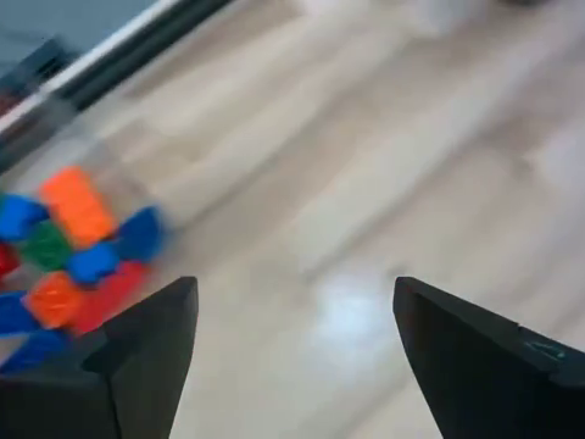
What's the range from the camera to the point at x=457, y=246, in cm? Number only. 35.0
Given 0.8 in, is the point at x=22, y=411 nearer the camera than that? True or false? False
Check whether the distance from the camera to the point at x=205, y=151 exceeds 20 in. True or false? False
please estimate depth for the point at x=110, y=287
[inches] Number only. 11.4
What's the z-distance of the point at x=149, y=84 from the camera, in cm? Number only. 34.1
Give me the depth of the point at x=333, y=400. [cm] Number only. 32.8
